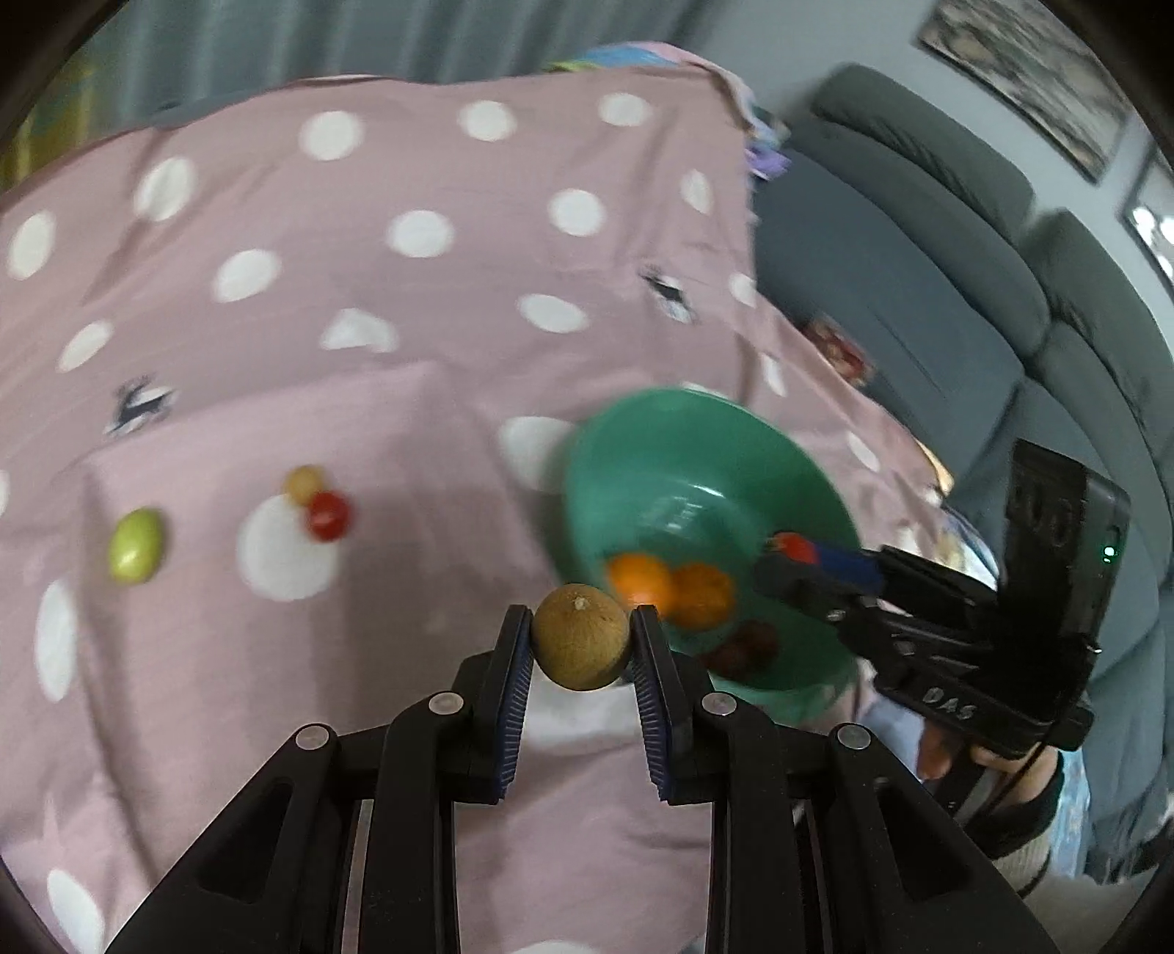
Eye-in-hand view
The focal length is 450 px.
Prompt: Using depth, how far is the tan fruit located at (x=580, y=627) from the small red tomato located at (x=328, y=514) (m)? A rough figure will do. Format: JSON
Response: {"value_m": 0.18}

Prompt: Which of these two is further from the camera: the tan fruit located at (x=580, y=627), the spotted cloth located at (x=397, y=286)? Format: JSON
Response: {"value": "spotted cloth"}

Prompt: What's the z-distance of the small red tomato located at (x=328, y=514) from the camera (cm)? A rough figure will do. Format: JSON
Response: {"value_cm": 22}

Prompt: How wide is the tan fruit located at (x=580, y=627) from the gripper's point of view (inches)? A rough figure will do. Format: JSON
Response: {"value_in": 1}

